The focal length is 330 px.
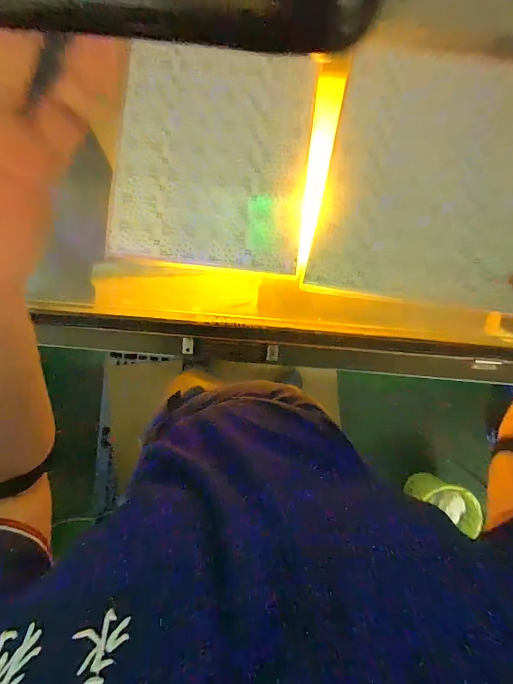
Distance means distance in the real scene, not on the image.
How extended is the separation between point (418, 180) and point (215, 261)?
39.5 cm

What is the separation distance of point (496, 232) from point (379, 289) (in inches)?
7.91

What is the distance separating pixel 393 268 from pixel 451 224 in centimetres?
11.6

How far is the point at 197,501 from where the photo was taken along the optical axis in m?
0.432

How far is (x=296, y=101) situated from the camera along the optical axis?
0.637 m

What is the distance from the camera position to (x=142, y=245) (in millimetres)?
648

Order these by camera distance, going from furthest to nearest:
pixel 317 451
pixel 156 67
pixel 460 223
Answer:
pixel 156 67, pixel 460 223, pixel 317 451

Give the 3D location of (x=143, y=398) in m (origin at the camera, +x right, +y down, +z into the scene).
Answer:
(-0.232, 0.117, 0.682)

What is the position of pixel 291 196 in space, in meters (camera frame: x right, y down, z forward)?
(0.067, -0.280, 0.639)

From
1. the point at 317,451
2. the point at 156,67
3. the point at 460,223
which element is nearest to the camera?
the point at 317,451

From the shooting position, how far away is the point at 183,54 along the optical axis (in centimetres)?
64.4

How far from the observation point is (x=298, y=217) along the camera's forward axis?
63.2 centimetres

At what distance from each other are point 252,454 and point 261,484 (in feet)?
0.132

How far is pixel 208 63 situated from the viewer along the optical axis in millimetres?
646

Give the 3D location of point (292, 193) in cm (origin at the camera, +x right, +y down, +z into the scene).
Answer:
(6.9, -28.7, 64.0)

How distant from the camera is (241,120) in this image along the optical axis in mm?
654

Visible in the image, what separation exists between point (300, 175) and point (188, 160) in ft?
0.734

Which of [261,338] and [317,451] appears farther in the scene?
[261,338]

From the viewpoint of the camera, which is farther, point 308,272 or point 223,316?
point 223,316

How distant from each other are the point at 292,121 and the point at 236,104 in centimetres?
11.7

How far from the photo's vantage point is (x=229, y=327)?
0.656 meters

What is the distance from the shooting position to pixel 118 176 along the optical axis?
0.652 meters
